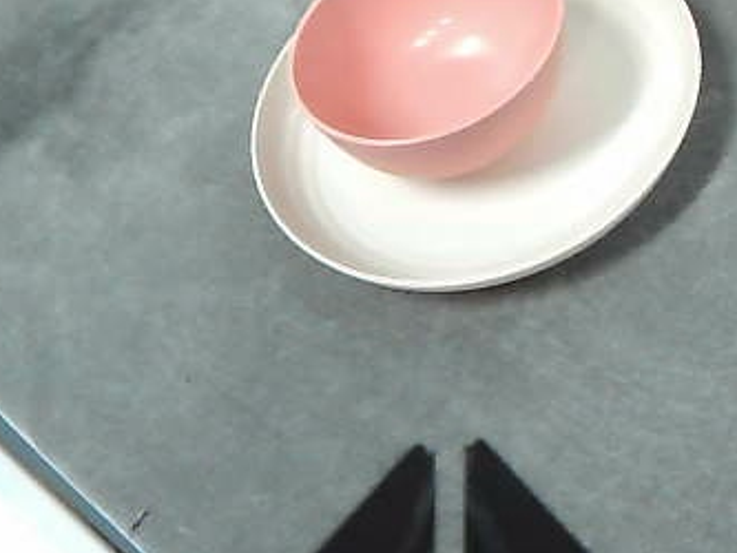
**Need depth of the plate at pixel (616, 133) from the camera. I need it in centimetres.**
around 40.9 cm

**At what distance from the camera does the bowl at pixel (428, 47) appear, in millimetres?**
around 456 mm

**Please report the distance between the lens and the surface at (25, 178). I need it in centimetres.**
around 52.2 cm

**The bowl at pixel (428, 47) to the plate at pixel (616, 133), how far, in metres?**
around 0.101 m

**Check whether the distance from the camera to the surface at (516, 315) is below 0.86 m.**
yes

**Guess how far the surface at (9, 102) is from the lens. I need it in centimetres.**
around 55.7 cm

